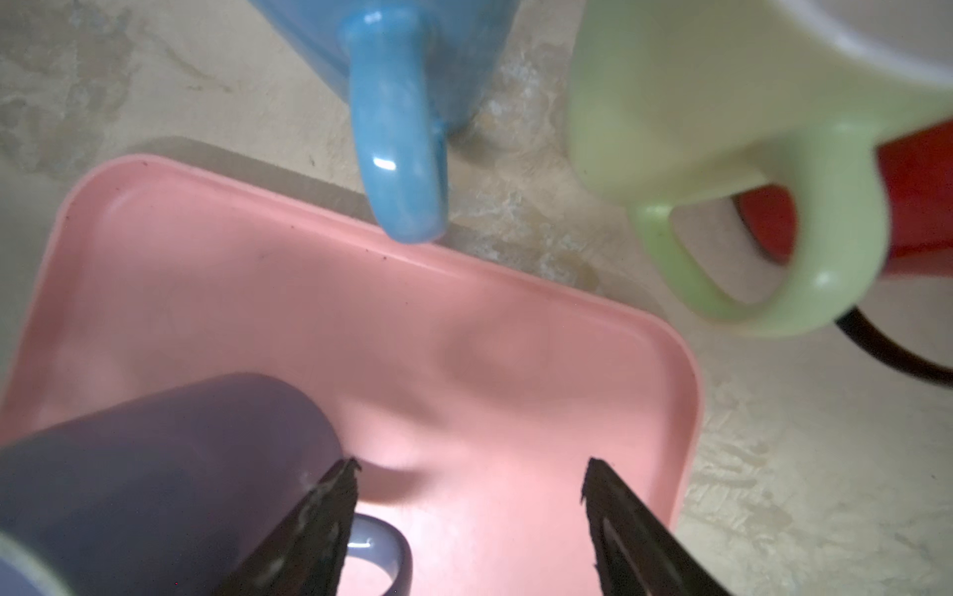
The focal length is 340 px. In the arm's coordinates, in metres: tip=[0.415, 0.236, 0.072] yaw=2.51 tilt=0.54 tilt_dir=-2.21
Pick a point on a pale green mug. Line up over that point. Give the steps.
Pale green mug: pixel (726, 96)
Where the gripper would land: (467, 428)
Error right in the picture ~ 0.050 m
Error up in the picture ~ 0.082 m
Picture right, in the arm's axes = (cos(yaw), sin(yaw)) = (cos(2.51), sin(2.51)) = (-0.807, 0.590)
Picture up, in the arm's axes = (-sin(yaw), cos(yaw)) = (-0.590, -0.807)
Move = error right * picture right + error up * picture up = 0.050 * (-0.807, 0.590) + 0.082 * (-0.590, -0.807) = (-0.089, -0.037) m
New position = tip + move = (0.415, 0.236) + (-0.089, -0.037) = (0.326, 0.199) m
Distance to move = sqrt((-0.089)**2 + (-0.037)**2) = 0.096 m
Lined up already (within 0.02 m)? 0.096 >= 0.02, so no
